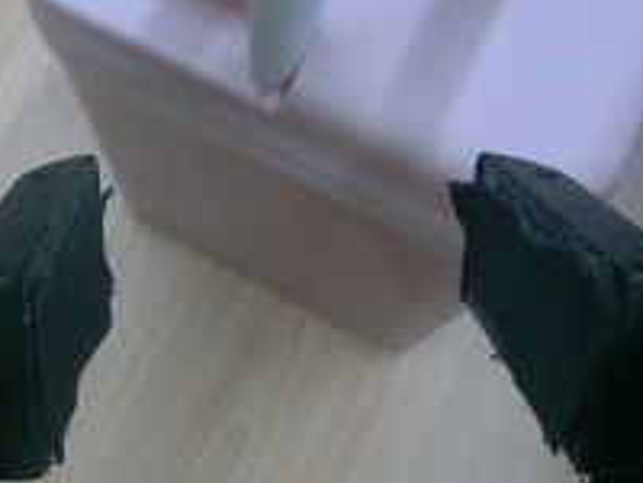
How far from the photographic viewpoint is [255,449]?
10.54 inches

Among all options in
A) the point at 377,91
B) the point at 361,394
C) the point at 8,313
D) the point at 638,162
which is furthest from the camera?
the point at 638,162

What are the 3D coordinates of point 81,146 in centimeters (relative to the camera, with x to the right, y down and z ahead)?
(-10.7, -4.2, 30.2)

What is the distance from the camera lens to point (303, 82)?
164mm

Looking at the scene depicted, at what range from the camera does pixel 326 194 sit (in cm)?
18.0

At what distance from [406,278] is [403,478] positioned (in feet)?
0.330

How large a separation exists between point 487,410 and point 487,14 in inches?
6.46

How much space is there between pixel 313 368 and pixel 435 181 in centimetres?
13.6

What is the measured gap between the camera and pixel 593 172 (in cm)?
16.6

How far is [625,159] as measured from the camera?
17.2cm

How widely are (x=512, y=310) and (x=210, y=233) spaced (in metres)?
0.177

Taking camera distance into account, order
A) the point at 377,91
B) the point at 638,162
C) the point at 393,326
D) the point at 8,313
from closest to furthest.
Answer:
the point at 8,313
the point at 377,91
the point at 393,326
the point at 638,162

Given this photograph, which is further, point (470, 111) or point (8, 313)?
point (470, 111)

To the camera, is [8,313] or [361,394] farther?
[361,394]

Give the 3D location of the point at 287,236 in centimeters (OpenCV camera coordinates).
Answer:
(-1.1, -0.2, 22.5)

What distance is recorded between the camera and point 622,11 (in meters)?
0.180

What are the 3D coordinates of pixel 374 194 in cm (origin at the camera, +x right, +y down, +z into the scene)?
(1.2, -1.1, 17.0)

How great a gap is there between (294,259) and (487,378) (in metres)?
0.099

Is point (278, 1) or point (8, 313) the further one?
point (278, 1)

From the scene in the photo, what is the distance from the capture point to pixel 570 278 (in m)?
0.087

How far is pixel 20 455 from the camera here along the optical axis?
78 mm

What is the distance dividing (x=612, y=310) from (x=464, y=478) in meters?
0.211

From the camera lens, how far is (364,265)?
21.5cm
